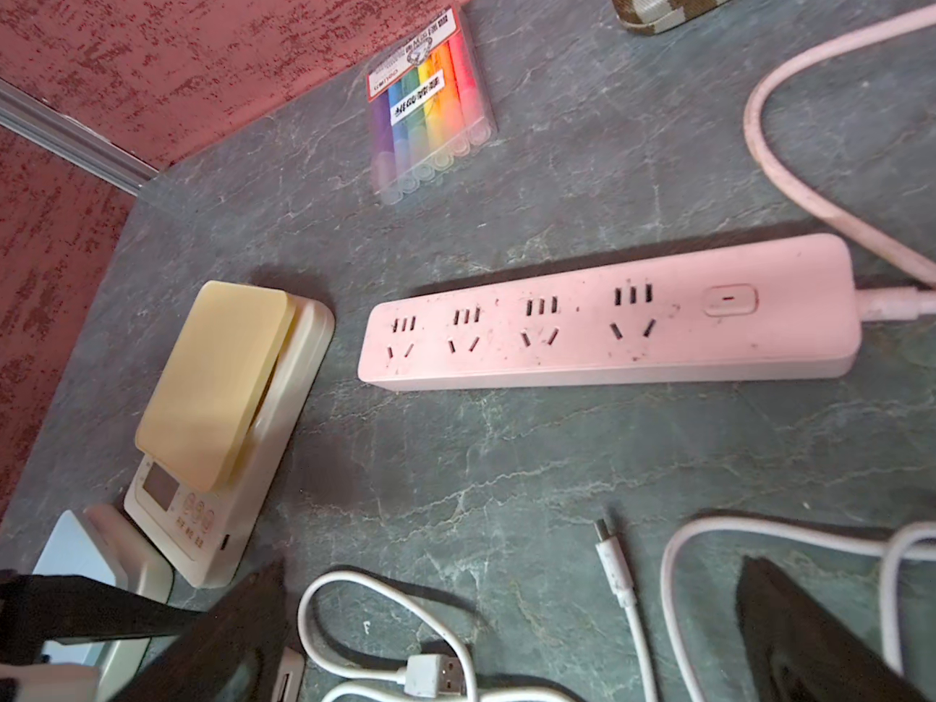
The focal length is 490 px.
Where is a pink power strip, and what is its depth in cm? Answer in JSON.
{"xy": [608, 316], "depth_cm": 20.4}
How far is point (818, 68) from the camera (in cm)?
22.6
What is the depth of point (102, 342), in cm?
54.5
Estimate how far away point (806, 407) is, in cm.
18.1
